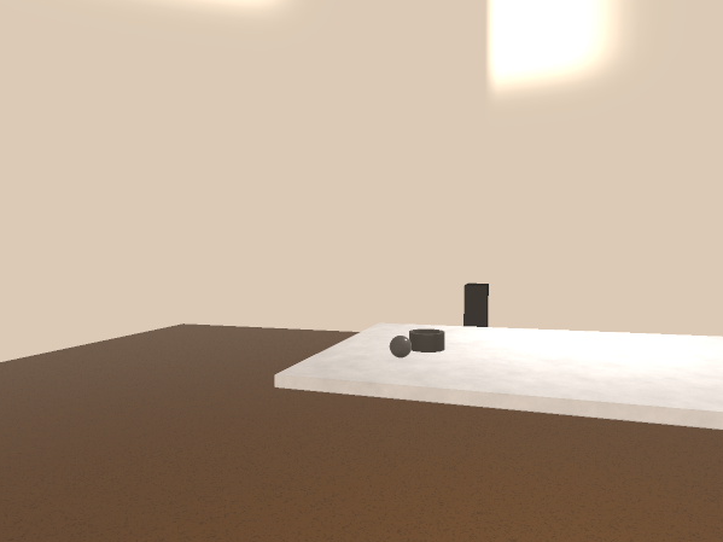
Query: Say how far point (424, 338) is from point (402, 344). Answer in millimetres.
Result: 107 mm
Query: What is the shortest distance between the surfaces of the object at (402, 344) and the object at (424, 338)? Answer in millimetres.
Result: 56 mm
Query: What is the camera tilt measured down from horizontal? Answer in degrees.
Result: 2 deg
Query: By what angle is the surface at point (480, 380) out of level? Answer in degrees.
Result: 0 deg
